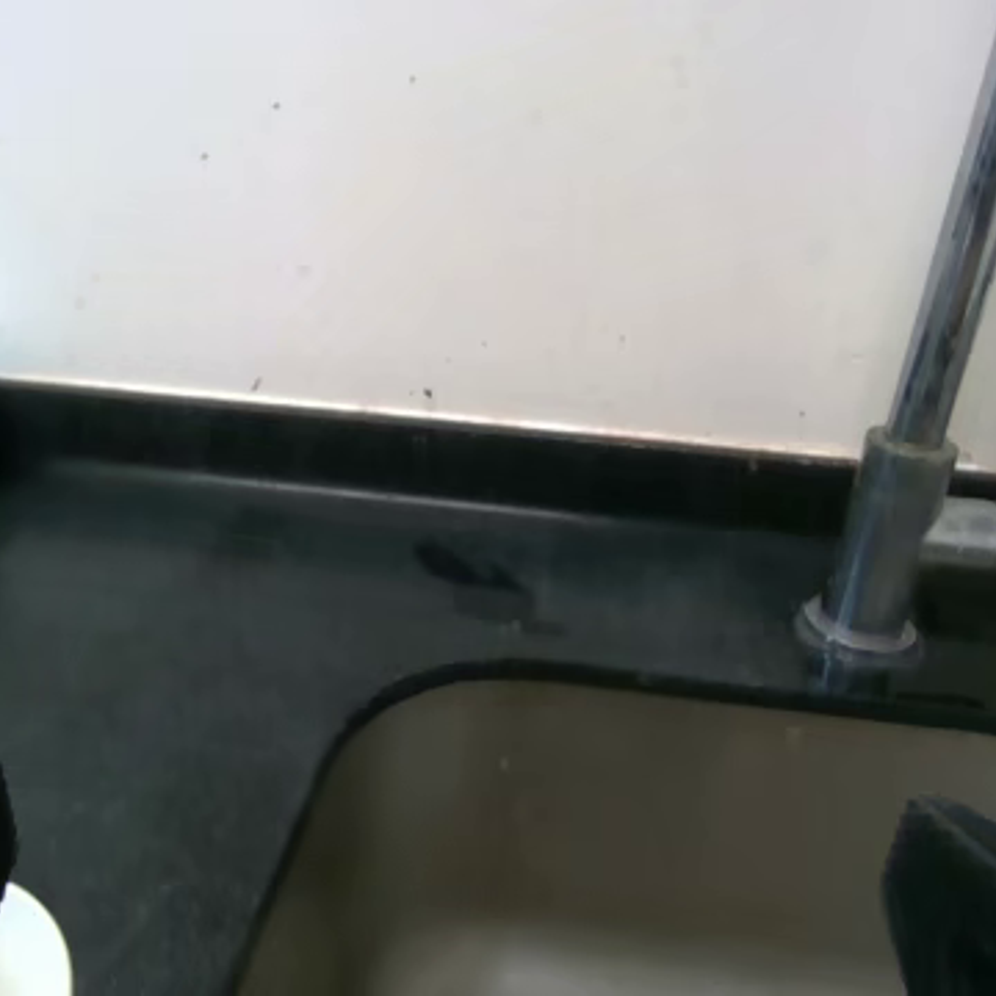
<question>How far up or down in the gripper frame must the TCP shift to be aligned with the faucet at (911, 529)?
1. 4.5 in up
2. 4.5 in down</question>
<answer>2</answer>
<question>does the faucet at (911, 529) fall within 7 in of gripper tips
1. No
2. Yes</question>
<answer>1</answer>
